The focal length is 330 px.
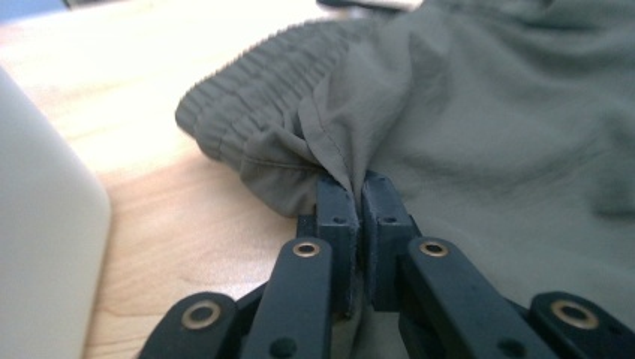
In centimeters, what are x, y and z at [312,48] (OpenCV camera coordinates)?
(-0.3, -5.6, 14.0)

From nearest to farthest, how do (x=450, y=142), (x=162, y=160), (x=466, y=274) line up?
(x=466, y=274), (x=450, y=142), (x=162, y=160)

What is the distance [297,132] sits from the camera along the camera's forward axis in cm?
11.5

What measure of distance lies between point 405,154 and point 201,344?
0.330 feet

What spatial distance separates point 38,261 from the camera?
9.4 centimetres

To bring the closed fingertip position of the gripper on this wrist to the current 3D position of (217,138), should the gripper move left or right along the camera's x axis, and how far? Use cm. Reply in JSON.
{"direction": "left", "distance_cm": 4.6}

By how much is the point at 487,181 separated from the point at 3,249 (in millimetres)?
151

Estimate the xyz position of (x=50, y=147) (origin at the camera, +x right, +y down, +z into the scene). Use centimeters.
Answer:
(-8.7, -1.0, 10.4)

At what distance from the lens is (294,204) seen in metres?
0.121

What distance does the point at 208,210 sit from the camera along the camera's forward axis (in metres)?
0.150

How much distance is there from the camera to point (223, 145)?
0.119 metres

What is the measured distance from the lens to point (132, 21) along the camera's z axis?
0.234 m

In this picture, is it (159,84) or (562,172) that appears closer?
(562,172)

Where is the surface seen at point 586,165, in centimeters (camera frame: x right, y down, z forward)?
(10.6, -0.6, 12.7)

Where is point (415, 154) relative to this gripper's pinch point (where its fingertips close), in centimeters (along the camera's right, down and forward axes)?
(2.8, -1.7, 1.3)

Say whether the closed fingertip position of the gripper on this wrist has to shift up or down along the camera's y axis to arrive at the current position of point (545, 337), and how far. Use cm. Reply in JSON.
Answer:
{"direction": "down", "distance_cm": 1.9}

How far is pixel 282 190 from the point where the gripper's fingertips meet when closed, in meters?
0.024

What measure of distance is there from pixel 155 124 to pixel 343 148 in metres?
0.125

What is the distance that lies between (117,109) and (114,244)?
86 millimetres

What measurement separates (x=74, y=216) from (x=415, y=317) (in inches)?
4.61

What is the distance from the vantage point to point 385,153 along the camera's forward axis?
0.128 metres

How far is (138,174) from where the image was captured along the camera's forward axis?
0.528ft

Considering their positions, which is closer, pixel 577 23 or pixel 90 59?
pixel 577 23

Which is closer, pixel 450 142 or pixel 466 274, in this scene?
pixel 466 274

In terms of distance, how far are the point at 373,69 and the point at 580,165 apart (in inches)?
3.57

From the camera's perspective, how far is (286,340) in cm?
4.8

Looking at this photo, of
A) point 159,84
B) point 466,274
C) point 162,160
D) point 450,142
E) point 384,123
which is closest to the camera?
point 466,274
